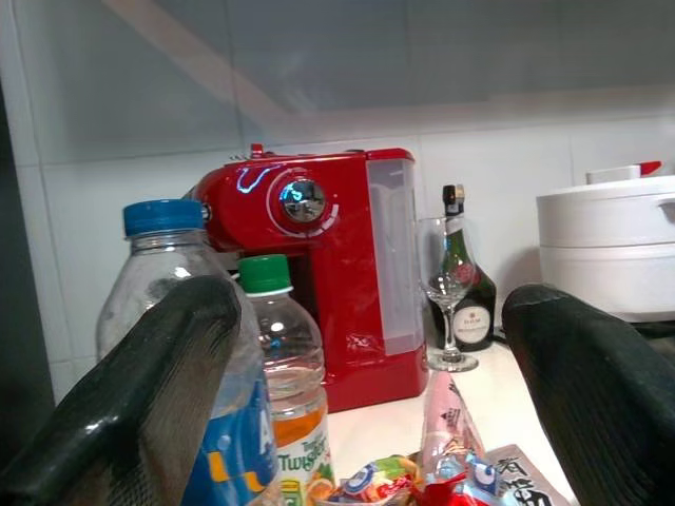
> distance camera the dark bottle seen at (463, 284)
58.8 centimetres
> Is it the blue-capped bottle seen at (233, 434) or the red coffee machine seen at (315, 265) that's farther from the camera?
the red coffee machine
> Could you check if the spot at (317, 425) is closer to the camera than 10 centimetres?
no
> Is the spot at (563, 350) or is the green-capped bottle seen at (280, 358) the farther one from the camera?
the green-capped bottle seen at (280, 358)
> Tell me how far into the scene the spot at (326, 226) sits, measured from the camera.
45.6 centimetres
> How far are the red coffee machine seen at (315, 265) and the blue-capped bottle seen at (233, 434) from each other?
31.9 centimetres
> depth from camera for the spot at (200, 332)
7.6 centimetres
